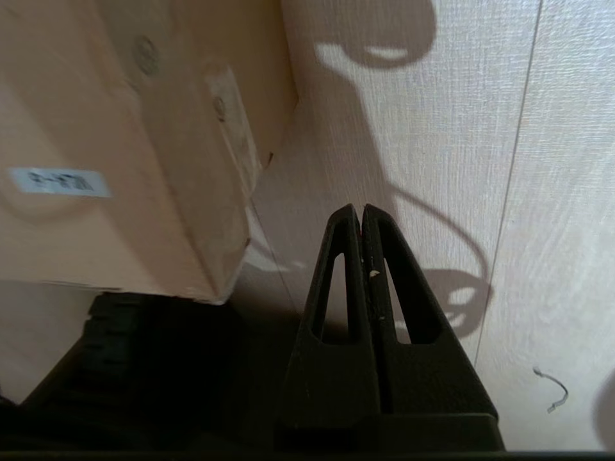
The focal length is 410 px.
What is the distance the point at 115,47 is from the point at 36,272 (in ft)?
0.391

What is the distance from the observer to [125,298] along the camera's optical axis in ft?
1.235

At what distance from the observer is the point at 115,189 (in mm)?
145

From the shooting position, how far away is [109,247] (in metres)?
0.165

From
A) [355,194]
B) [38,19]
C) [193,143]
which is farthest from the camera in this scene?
[355,194]

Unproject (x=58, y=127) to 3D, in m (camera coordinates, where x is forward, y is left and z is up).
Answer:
(0.133, 0.078, 0.033)

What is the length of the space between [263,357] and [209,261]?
11.16 inches

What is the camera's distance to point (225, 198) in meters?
0.177

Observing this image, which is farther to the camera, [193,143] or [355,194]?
[355,194]

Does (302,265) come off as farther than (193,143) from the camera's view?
Yes

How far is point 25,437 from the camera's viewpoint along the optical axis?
32.1 centimetres

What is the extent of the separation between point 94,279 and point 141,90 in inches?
3.65

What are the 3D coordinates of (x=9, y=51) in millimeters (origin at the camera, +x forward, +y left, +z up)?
(120, 84, 50)

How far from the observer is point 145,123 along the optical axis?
0.128m

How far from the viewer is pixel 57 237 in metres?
0.168

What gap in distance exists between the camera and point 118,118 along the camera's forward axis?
12.7 centimetres

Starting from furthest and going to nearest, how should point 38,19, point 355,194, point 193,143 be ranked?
point 355,194, point 193,143, point 38,19

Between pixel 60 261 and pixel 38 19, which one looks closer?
pixel 38 19

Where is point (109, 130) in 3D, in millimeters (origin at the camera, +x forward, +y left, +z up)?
(130, 61, 31)

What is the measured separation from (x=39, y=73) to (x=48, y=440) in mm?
302

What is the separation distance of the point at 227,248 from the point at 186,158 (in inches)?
1.76

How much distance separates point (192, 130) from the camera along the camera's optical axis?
0.152 meters

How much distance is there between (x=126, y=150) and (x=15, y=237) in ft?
0.257
